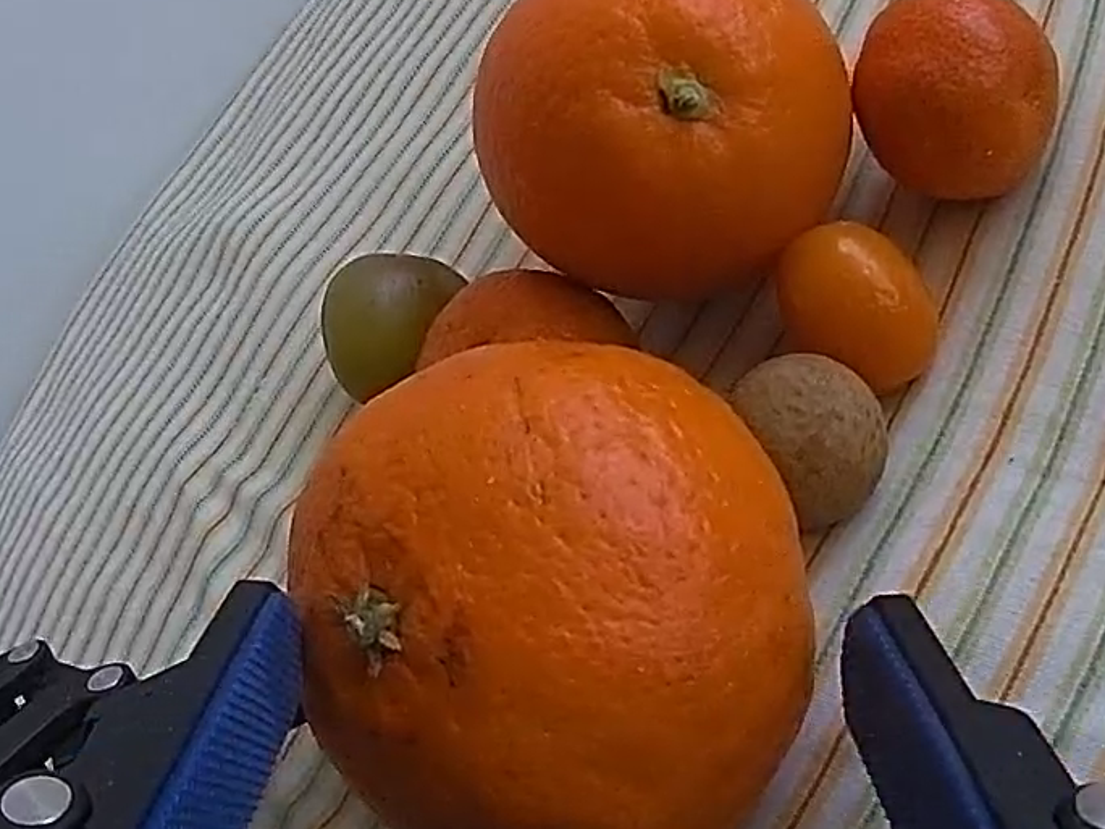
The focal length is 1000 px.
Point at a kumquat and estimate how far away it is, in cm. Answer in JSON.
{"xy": [855, 299], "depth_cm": 14.2}
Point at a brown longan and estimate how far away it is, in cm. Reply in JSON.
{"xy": [813, 437], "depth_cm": 13.2}
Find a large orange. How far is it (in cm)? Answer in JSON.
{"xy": [556, 590], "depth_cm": 10.0}
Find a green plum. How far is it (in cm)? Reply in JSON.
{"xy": [386, 324], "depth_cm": 18.5}
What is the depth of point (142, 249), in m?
0.311
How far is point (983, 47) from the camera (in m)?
0.139
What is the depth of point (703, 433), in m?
0.110
